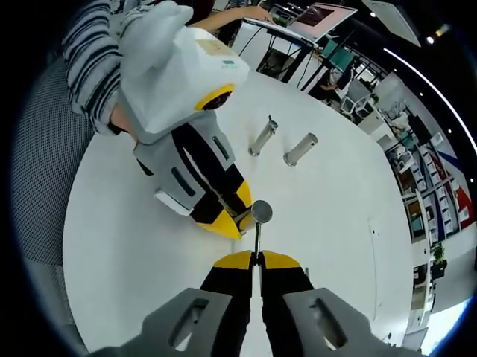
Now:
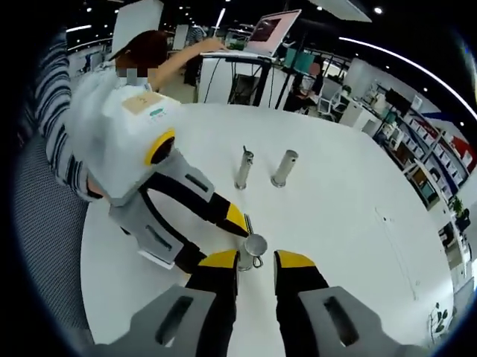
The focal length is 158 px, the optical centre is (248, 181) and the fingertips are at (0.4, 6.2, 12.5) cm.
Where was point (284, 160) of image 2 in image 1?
[304, 141]
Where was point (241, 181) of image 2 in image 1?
[256, 148]
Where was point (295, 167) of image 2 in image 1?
[310, 152]
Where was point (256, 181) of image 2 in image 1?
[269, 152]
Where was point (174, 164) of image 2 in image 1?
[207, 121]
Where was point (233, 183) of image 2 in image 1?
[247, 147]
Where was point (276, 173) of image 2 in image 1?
[291, 151]
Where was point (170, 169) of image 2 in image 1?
[202, 124]
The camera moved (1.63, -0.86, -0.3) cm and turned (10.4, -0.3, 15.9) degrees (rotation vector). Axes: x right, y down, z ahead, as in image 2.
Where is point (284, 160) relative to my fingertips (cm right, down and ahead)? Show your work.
Match in image 1: (304, 141)
Lens distortion: too large to triangulate
Estimated depth ~ 23.3 cm
Right of the camera ~ 5.6 cm
Down from the camera ~ -3.3 cm
From the fingertips = (right, down, depth) - fingertips = (5.6, -3.3, 23.3) - (0.4, 6.2, 12.5) = (5.2, -9.5, 10.8) cm
Would closing now pinch that exact spot? no
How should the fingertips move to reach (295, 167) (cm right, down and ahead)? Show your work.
Match in image 1: (310, 152)
Lens distortion: small
Corrected for the turn = (310, 152) rotated by (-10.4, 0.3, -15.9) degrees = (303, 165)
Shift in x = 303 - 295 = 8 px, too small to triangulate
Estimated depth ~ 31.3 cm
Right of the camera ~ 9.7 cm
Down from the camera ~ -2.9 cm
From the fingertips = (right, down, depth) - fingertips = (9.7, -2.9, 31.3) - (0.4, 6.2, 12.5) = (9.3, -9.1, 18.8) cm
Would closing now pinch that exact spot? no
